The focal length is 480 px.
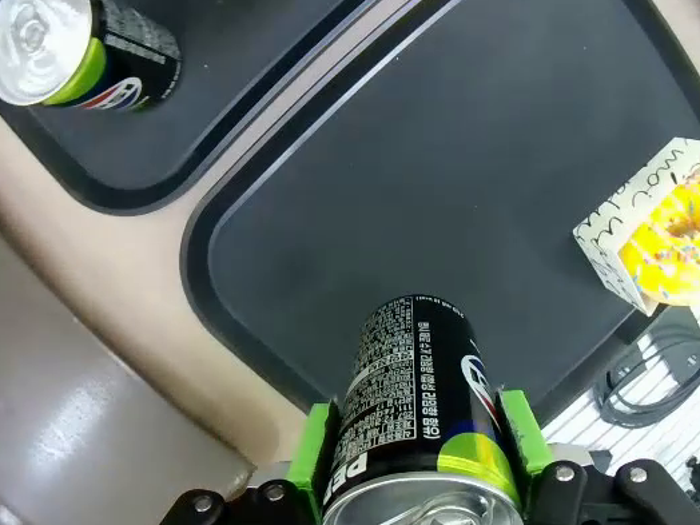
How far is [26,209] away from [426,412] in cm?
25.9

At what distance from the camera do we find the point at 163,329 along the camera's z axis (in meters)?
0.276

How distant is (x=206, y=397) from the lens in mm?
292

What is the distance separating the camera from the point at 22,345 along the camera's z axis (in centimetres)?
26.1

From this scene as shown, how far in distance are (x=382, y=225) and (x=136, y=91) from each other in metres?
0.155

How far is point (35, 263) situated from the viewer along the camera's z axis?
0.830 feet

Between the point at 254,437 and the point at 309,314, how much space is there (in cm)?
9.5

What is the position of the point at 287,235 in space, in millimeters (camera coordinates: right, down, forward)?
(-35, -15, 274)

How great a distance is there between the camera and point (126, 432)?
285 millimetres

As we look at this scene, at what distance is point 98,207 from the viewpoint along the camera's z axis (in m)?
0.252

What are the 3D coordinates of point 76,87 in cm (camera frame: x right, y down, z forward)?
(-10.3, -6.6, 15.5)

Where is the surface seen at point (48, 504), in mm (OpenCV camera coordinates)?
(-233, 181, 287)

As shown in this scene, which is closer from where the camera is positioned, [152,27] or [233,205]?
[152,27]

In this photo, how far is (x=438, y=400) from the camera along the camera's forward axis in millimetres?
119

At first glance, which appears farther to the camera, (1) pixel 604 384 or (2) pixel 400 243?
(1) pixel 604 384

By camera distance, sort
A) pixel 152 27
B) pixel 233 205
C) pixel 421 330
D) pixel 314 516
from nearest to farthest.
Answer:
pixel 314 516
pixel 421 330
pixel 152 27
pixel 233 205

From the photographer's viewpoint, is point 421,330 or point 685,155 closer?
point 421,330

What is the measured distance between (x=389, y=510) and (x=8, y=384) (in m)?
0.293

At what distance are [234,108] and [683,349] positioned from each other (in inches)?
23.13

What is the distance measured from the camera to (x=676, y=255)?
9.15 inches

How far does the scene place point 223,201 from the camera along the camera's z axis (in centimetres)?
26.2

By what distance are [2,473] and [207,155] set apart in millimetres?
287

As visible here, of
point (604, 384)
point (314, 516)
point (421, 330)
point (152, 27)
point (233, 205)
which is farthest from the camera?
point (604, 384)
